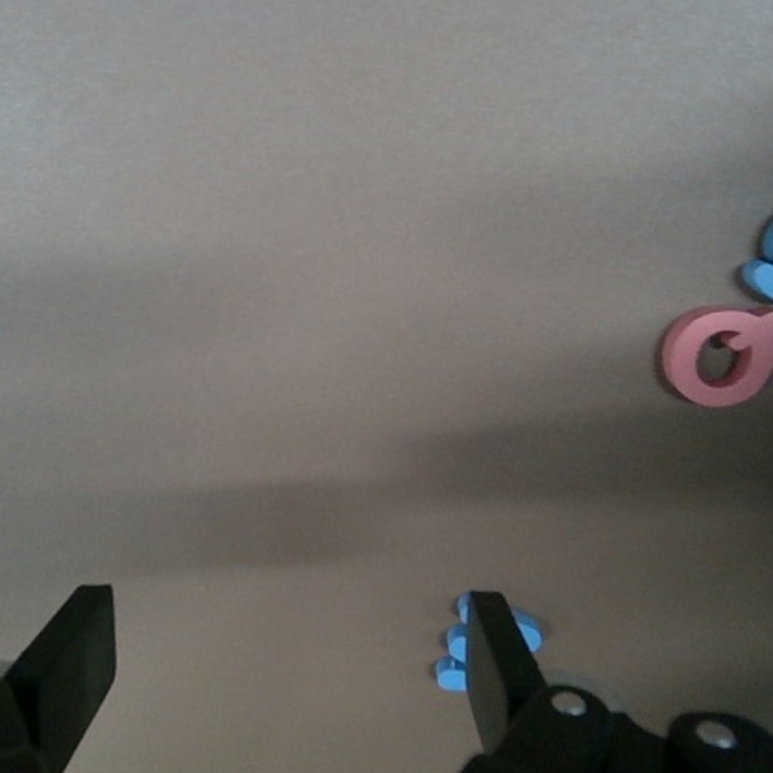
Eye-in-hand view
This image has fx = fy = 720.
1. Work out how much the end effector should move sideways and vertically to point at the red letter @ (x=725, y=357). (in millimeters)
Shift it 139 mm to the right and 58 mm up.
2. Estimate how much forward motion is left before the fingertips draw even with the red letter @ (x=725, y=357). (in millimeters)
The red letter @ (x=725, y=357) is 77 mm ahead.
